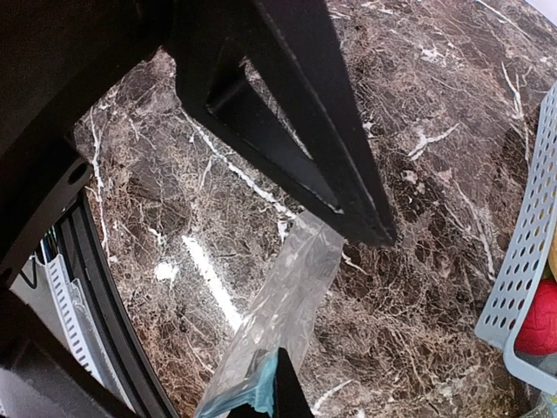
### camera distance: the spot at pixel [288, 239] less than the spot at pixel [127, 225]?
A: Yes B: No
A: Yes

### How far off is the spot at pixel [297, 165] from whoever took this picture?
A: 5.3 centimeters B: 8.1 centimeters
B: 8.1 centimeters

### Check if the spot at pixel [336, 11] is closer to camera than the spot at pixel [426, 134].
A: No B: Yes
A: No

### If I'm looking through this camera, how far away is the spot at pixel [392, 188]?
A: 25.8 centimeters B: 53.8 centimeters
A: 25.8 centimeters

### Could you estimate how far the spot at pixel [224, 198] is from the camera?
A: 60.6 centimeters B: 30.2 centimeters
B: 30.2 centimeters

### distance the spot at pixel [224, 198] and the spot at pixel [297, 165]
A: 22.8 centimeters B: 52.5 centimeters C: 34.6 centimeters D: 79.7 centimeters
A: 22.8 centimeters

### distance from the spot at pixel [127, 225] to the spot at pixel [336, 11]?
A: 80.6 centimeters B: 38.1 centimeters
B: 38.1 centimeters

